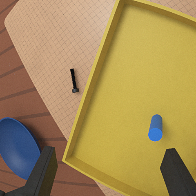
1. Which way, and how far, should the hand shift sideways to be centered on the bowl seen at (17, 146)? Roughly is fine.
Close to 226 mm left.
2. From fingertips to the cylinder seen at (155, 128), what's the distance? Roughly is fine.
102 mm.
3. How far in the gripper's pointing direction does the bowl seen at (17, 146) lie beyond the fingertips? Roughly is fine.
Still 222 mm.
